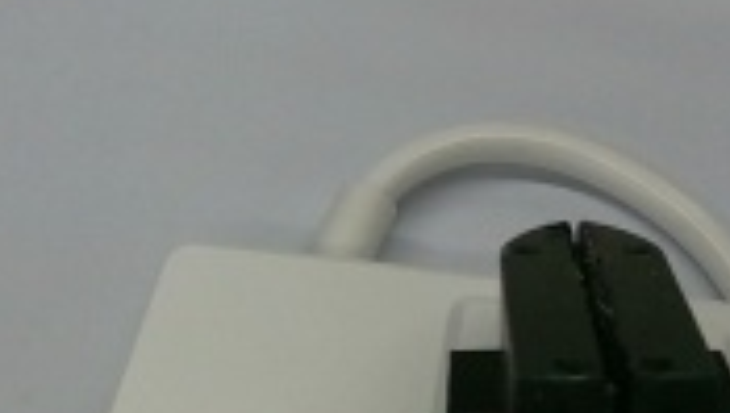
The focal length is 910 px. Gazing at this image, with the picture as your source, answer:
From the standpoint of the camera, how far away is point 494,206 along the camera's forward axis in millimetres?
163

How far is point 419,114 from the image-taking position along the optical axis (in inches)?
6.93

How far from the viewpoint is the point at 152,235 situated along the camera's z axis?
167mm

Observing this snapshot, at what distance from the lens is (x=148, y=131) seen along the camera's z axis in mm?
181

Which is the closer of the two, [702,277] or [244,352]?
[244,352]

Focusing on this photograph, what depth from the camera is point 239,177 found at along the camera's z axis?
173 mm

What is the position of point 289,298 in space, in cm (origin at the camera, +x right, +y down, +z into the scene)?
(-1.0, 1.3, 12.9)

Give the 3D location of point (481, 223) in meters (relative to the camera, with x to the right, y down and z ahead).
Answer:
(0.021, 0.003, 0.161)

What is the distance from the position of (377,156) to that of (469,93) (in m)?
0.023

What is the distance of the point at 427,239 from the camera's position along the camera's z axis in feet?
0.526

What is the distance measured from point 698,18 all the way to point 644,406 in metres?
0.132

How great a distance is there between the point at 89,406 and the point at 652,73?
119 millimetres

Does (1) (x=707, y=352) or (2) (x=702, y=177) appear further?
(2) (x=702, y=177)

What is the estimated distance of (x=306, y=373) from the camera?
123mm

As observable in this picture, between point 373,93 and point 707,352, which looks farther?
point 373,93

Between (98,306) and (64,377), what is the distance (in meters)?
0.013

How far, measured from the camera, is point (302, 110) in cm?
18.0
